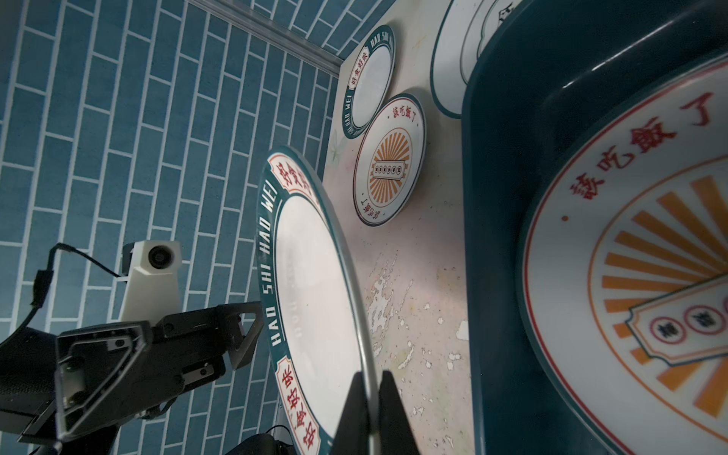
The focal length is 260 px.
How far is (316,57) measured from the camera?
2.176 ft

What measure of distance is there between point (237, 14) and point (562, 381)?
800mm

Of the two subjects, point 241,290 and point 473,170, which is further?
point 241,290

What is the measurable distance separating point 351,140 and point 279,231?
40.6 centimetres

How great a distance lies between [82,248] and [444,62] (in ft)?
2.309

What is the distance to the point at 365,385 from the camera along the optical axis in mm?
83

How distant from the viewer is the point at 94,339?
0.522ft

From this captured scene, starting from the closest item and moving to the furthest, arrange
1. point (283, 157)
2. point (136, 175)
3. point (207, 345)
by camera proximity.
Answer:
point (283, 157)
point (207, 345)
point (136, 175)

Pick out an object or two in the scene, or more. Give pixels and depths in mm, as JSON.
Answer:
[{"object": "sunburst plate", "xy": [649, 275], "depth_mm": 126}]

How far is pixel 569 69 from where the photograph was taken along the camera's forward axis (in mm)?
175

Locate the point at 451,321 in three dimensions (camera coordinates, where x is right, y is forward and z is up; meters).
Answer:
(0.082, 0.260, -0.080)

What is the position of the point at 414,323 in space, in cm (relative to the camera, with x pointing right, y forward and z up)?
(5.3, 30.4, -9.4)

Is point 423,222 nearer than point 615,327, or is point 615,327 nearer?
point 615,327

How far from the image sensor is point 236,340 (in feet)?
0.810

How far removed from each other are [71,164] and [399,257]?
629mm

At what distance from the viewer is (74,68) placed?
1.539 ft

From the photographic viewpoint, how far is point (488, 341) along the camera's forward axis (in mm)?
152

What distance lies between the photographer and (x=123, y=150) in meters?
0.510
